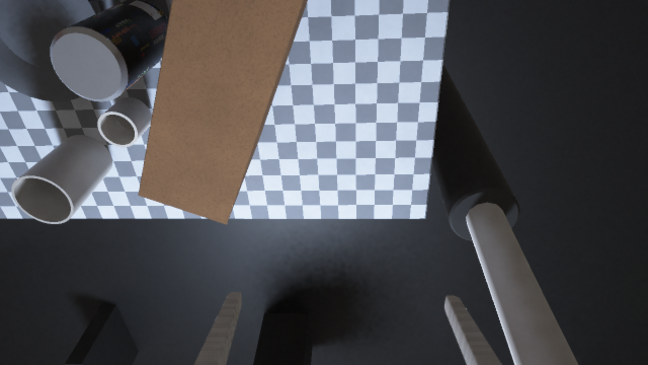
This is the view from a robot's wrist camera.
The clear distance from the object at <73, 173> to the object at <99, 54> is 135 millimetres.
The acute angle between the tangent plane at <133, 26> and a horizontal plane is 90 degrees.
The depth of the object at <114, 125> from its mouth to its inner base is 36 millimetres.
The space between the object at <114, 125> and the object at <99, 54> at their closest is 53 millimetres.
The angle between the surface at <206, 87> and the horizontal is 0 degrees.
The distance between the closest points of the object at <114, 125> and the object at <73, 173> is 44 millimetres.
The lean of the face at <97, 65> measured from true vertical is 90 degrees.
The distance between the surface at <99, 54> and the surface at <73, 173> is 195 millimetres.
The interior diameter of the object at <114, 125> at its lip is 39 millimetres.
